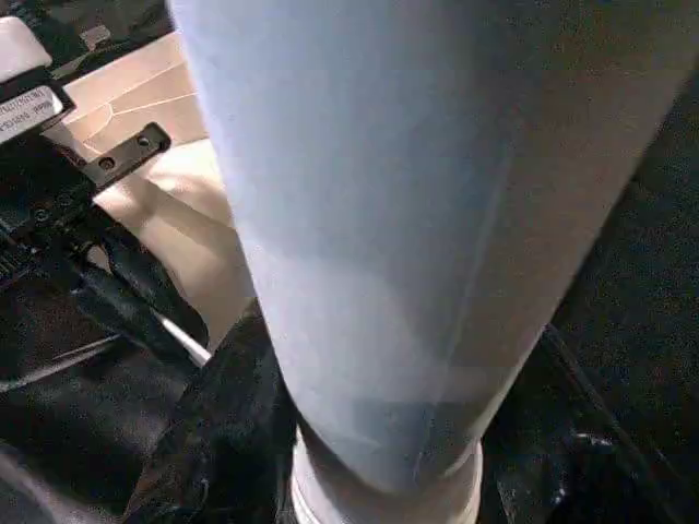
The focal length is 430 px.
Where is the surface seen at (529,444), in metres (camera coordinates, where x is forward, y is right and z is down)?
(0.073, 0.031, 0.031)

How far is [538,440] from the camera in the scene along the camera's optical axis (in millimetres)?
71

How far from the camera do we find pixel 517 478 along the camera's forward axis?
0.250 feet

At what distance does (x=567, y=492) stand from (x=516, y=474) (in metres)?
0.013

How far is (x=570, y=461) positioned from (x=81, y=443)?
163mm

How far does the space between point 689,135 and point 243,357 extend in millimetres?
271

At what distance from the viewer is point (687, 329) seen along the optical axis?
16.5 cm

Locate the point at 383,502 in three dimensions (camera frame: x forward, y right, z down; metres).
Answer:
(0.090, 0.007, 0.050)

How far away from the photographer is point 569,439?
0.065 metres

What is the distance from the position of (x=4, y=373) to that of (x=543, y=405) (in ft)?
0.661

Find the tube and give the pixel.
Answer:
(382,218)

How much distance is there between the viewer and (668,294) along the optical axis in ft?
0.572

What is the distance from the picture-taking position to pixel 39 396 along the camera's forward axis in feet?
0.548

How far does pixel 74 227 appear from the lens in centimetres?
22.5

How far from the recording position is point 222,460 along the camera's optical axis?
0.198 ft
